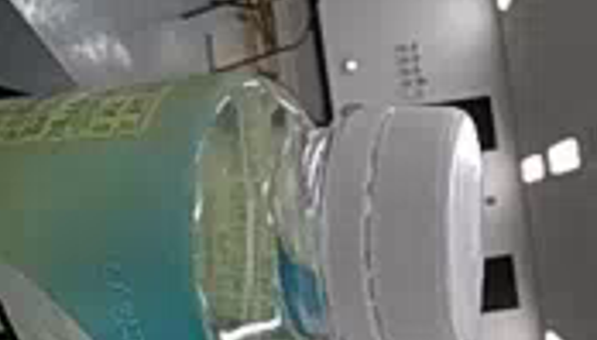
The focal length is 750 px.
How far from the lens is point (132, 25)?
3.510m

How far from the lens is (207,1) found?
15.882 feet

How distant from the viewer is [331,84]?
854.5cm

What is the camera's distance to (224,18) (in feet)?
16.905

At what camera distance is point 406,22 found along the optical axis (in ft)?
27.715

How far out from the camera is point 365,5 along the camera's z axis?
8489 millimetres
